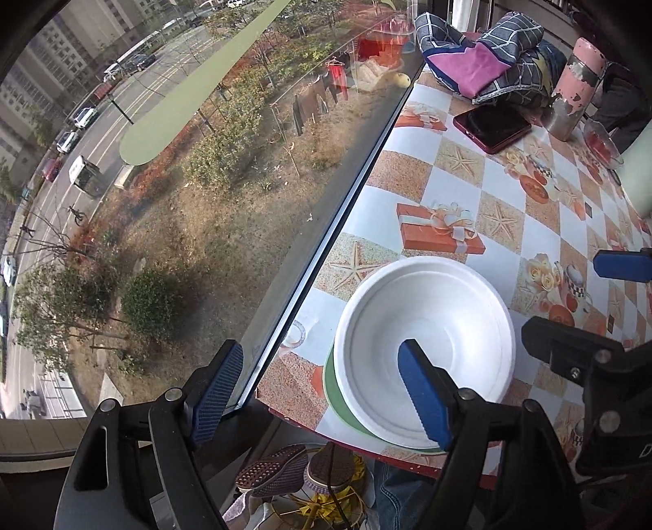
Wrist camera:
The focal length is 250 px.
What's nearer the camera in this picture, the spot at (308, 482) or the spot at (450, 391)? Answer in JSON. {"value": "spot at (450, 391)"}
Need the farther of the spot at (224, 400) and the spot at (377, 401) from the camera. Answer in JSON. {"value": "spot at (377, 401)"}
Camera-to-spot at (506, 330) range? (Unit: inches) Answer in JSON. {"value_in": 6.3}
